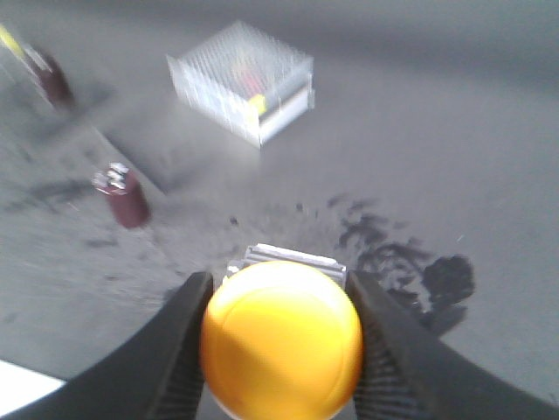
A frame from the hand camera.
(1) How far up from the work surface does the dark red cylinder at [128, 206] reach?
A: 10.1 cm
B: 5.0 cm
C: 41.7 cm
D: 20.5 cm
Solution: B
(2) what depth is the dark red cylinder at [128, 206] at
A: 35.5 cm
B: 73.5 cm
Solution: A
